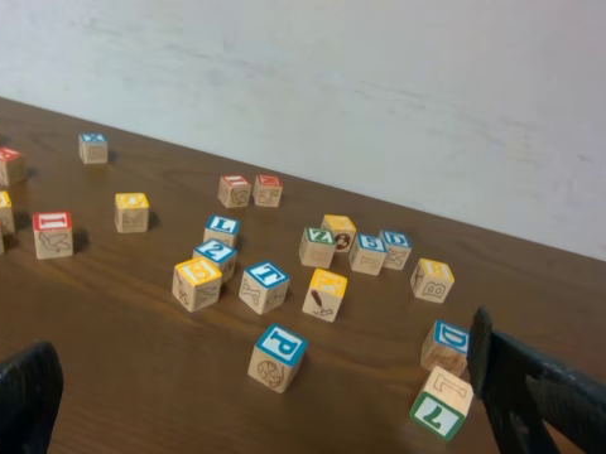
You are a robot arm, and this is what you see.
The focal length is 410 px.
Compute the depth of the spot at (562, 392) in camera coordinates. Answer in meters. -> 0.073
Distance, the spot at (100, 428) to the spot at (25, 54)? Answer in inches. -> 24.2
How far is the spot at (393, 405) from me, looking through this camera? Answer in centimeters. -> 31.3
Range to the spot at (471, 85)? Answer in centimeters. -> 54.6
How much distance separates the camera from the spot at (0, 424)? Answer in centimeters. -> 6.6
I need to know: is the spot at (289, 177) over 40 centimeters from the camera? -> Yes.
